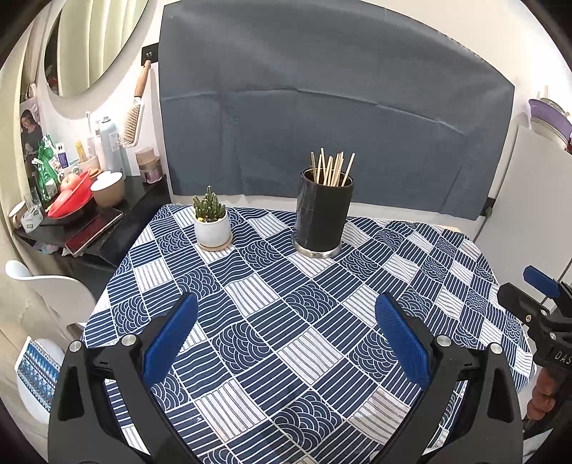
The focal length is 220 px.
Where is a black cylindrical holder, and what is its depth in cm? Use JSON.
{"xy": [322, 207], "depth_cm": 39.5}
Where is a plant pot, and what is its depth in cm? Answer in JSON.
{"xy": [213, 236], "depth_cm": 42.5}
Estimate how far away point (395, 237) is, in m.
0.53
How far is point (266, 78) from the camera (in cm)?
43.4
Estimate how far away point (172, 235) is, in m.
0.47
